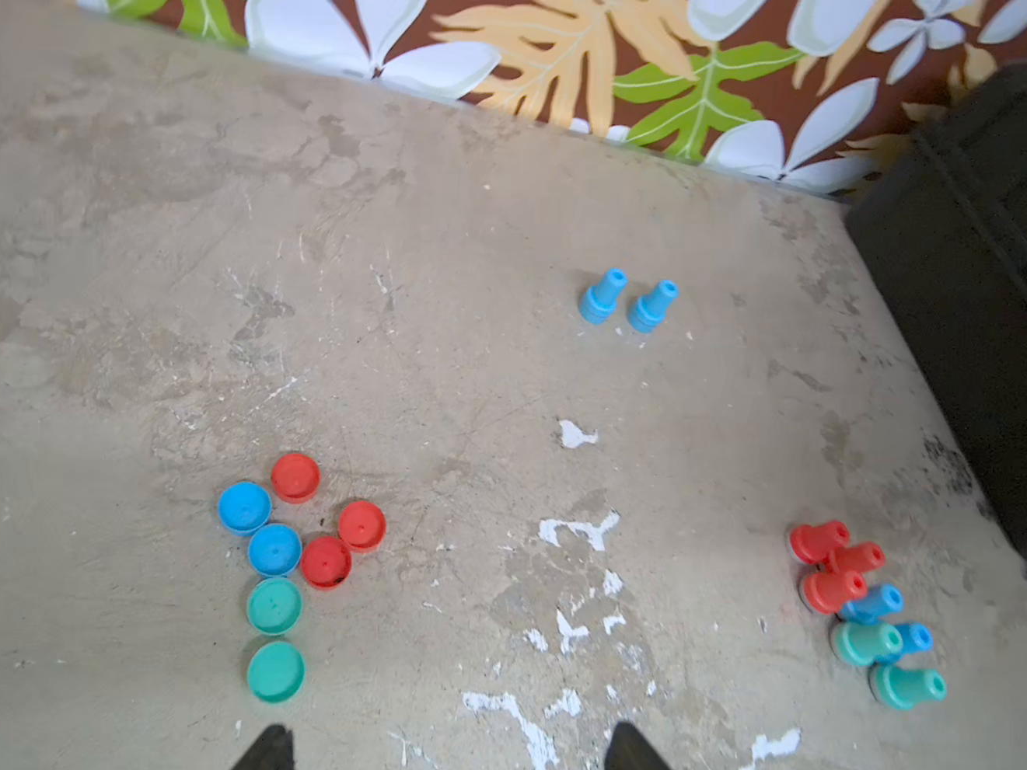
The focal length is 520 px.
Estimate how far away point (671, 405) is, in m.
0.407
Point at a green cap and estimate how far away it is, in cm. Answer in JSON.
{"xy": [275, 670], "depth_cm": 24.9}
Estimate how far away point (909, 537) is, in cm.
42.3
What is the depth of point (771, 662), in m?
0.336
